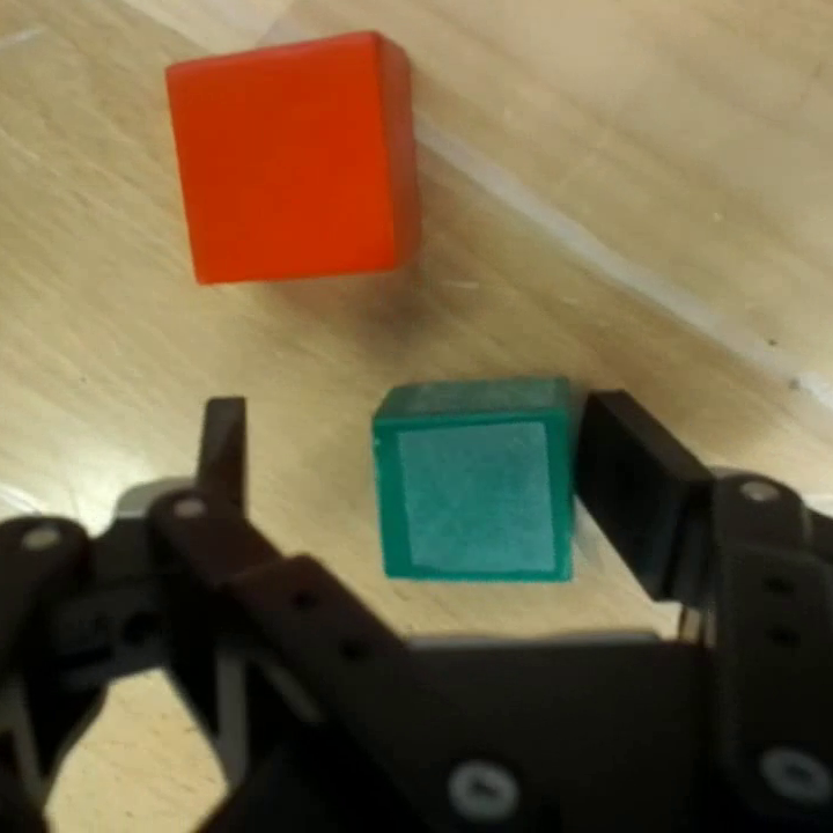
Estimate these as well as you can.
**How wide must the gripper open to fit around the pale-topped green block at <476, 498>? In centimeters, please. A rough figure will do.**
The pale-topped green block at <476, 498>: about 4 cm.

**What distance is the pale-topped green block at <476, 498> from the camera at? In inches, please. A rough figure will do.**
6 in, roughly.

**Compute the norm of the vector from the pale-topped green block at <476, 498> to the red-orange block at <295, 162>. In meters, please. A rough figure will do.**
Looks like 0.07 m.

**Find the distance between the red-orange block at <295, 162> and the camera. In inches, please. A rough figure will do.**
6 in or so.

